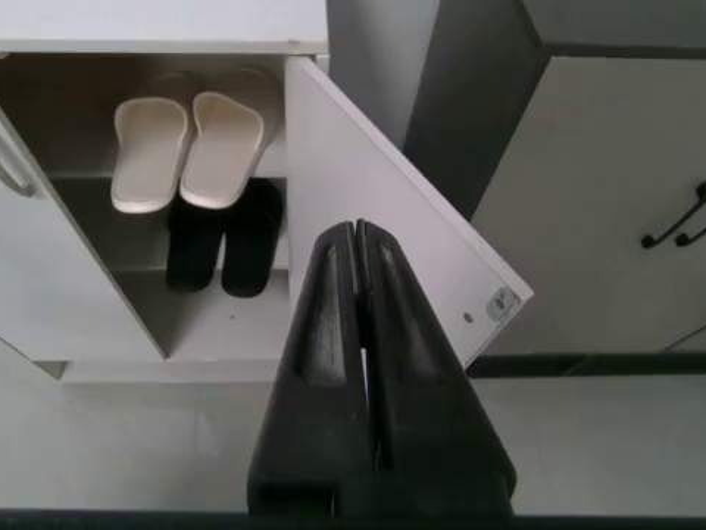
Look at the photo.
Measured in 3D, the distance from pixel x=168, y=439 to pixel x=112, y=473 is 12.4 cm.
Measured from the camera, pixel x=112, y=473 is 94.7 cm away.
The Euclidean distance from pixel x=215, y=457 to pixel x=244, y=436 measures 7.2 cm.
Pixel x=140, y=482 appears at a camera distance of 94.5 cm.
